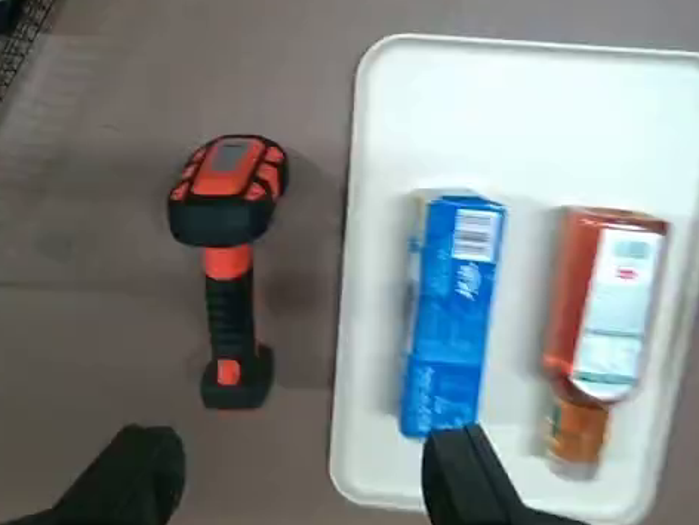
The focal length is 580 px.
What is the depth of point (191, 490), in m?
0.506
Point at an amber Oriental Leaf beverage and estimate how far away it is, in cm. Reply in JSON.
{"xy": [599, 327], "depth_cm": 38.3}
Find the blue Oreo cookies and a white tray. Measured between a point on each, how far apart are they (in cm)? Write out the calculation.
Blue Oreo cookies: at (447, 312), depth ~ 39.6 cm
White tray: at (529, 107), depth ~ 41.6 cm
Offset across the image ~ 16.0 cm
Depth offset = 41.6 - 39.6 = 2.0 cm
Distance = sqrt(offset across the image**2 + depth offset**2) = sqrt(16.0**2 + 2.0**2) = 16.1 cm
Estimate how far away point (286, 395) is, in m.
0.480
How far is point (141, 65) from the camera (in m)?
0.433
